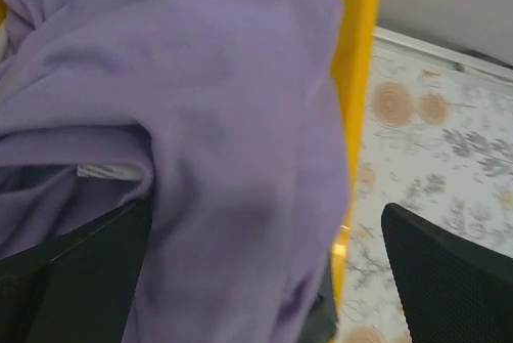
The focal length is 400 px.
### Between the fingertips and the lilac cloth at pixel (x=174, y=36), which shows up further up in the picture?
In the picture, the lilac cloth at pixel (x=174, y=36) appears further up.

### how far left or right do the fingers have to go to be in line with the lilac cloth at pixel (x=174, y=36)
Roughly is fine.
Maybe 4 cm left.

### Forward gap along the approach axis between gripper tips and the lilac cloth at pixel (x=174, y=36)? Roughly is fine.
Still 7 cm.

